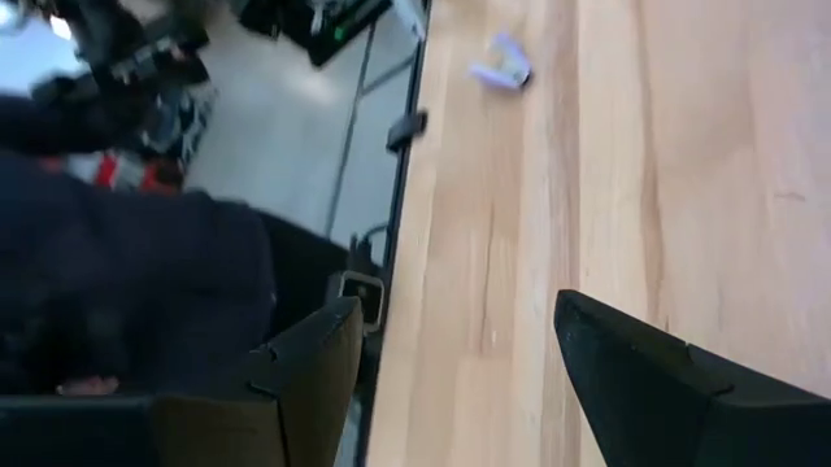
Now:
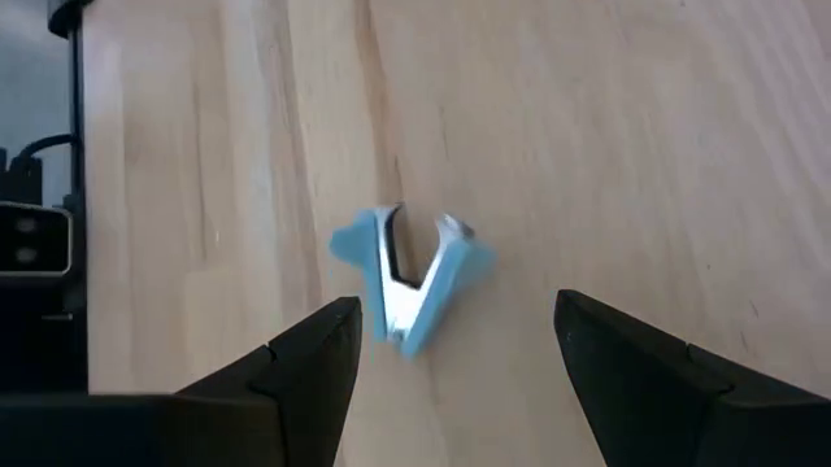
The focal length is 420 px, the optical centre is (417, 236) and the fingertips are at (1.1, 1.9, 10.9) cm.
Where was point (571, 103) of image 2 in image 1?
out of view
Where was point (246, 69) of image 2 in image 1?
[537, 211]
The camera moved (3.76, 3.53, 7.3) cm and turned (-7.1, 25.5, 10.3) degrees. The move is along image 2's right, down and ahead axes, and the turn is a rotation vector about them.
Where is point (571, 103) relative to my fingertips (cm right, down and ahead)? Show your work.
In image 1: out of view, so can't triangulate
Depth: about 15.3 cm
Right of the camera = (x - centre x) * depth / focal length = (571 - 417) * 15.3 / 420 = 5.6 cm
Down from the camera = (y - centre y) * depth / focal length = (103 - 236) * 15.3 / 420 = -4.8 cm
From the fingertips = (right, down, depth) - fingertips = (5.6, -4.8, 15.3) - (1.1, 1.9, 10.9) = (4.5, -6.7, 4.4) cm
Between the fingers? no
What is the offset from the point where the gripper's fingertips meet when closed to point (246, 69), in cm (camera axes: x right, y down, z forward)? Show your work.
In image 1: (537, 211)
Lens distortion: small
Corrected for the turn = (537, 211) rotated by (7.1, -25.5, -10.3) degrees = (336, 155)
Shift in x = 336 - 246 = 90 px
Pixels from centre = 336 - 417 = -81 px
Depth = (focal length * move right - pixels from centre * move ahead) / shift = (420 * 3.76 - (-81) * 7.3) / 90 = (1579.2 - (-591.3)) / 90 = 2170.5 / 90 = 24.1 cm
Right of the camera = (x - centre x) * depth / focal length = (246 - 417) * 24.1 / 420 = -9.8 cm
Down from the camera = (y - centre y) * depth / focal length = (69 - 236) * 24.1 / 420 = -9.6 cm
From the fingertips = (right, down, depth) - fingertips = (-9.8, -9.6, 24.1) - (1.1, 1.9, 10.9) = (-10.9, -11.5, 13.2) cm
Between the fingers? no
